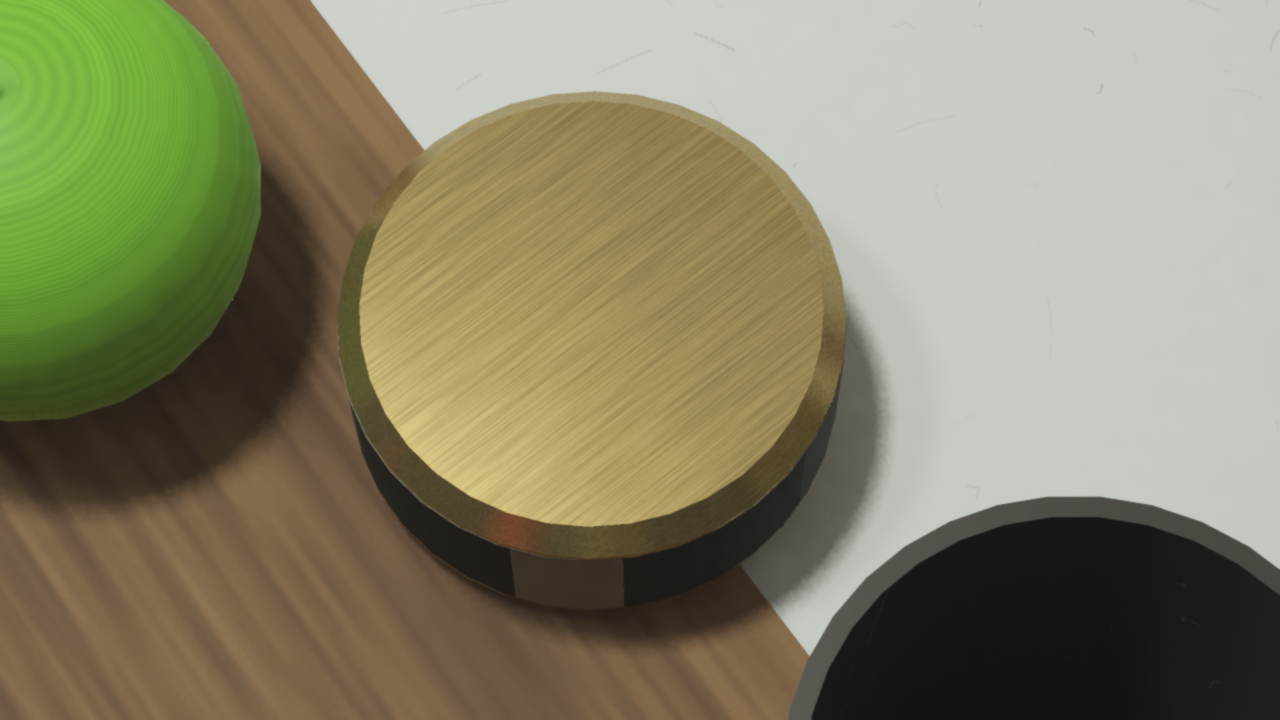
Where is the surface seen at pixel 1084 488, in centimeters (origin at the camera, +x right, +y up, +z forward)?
(7.7, -2.2, 53.5)

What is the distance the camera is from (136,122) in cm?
48.8

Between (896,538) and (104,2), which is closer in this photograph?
(104,2)

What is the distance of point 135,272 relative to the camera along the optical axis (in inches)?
19.26

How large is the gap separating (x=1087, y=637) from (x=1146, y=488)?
8.9 centimetres

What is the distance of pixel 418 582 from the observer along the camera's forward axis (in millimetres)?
528

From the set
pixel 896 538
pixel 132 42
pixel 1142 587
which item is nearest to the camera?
pixel 1142 587

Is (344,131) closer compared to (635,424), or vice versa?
(635,424)

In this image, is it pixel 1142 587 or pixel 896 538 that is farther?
pixel 896 538

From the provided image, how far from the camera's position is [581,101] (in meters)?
0.524

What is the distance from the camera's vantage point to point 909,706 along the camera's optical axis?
0.459m

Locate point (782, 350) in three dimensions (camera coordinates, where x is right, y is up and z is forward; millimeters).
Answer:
(23, 2, 506)

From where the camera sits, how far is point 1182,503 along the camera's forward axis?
534 mm

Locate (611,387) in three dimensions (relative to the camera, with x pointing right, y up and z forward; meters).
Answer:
(-0.005, -0.005, 0.504)

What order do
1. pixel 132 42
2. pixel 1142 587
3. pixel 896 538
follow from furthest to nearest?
pixel 896 538
pixel 132 42
pixel 1142 587

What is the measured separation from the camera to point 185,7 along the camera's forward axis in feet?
1.874

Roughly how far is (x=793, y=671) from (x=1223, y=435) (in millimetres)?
88

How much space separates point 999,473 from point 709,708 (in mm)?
67

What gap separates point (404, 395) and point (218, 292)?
3.6 centimetres

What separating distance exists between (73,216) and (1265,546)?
21.0cm

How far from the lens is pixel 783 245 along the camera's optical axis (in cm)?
51.4

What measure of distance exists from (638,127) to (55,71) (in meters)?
0.099

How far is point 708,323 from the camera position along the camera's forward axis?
0.508 m
